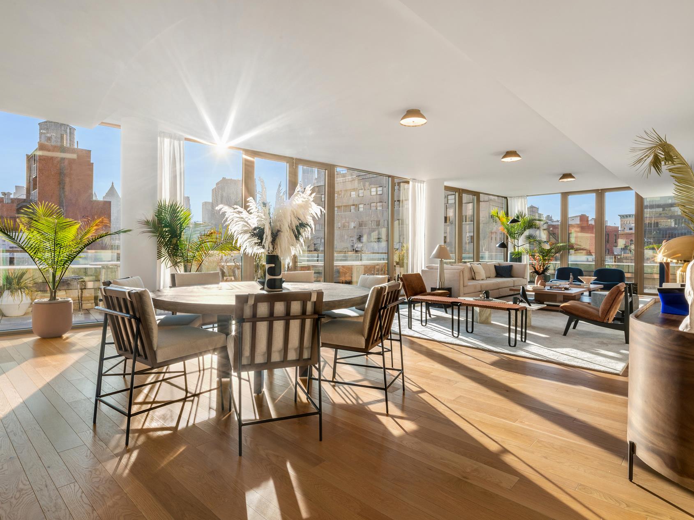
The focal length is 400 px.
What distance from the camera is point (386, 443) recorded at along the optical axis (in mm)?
2278

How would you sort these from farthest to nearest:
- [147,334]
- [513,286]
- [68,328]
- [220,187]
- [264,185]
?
[513,286] > [220,187] > [68,328] > [264,185] > [147,334]

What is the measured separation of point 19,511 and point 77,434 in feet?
2.36

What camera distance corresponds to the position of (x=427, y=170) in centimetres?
829

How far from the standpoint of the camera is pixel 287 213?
9.82 feet

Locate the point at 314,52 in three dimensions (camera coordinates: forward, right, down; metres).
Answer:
(3.36, -0.27, -1.73)

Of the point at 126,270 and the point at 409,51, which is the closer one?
the point at 409,51

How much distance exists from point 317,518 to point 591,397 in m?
2.34

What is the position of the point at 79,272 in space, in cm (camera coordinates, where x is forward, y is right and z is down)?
(540, -352, 17)

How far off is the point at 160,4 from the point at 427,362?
355 cm

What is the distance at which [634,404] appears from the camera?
196 centimetres

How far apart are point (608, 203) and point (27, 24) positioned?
11998 millimetres

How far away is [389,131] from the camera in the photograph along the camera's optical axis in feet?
18.3

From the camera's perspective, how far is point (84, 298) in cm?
544

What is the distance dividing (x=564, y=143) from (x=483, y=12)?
15.0 feet

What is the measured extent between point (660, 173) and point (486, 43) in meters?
1.37

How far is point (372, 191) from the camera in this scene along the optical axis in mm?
8659

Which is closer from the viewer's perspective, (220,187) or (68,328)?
(68,328)

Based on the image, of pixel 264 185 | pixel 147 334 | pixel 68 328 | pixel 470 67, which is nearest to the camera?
pixel 147 334

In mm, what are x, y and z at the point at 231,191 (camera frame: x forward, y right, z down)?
(6568, -1855, -1110)

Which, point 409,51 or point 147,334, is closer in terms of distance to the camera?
point 147,334

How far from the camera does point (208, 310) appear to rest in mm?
2418

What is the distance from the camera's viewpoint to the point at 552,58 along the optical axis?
2892 millimetres
